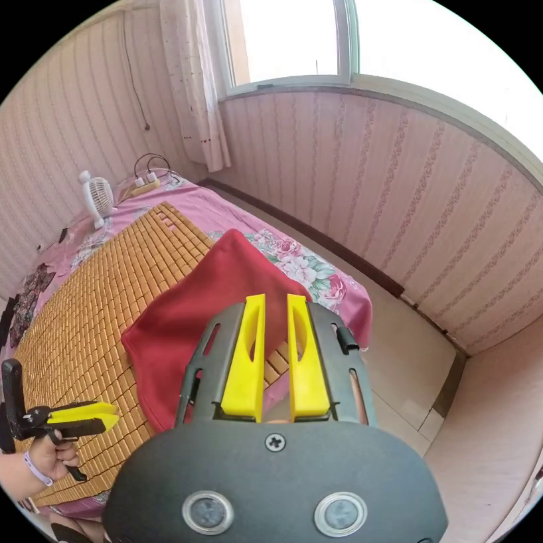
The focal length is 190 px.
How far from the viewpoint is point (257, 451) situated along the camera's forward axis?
0.036 m

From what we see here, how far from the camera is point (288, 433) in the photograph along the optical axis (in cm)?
4.1

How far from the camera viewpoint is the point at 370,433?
0.037m

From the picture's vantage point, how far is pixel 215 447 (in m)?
0.036

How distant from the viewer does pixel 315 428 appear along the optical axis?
42 millimetres

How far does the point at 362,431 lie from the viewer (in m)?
0.038
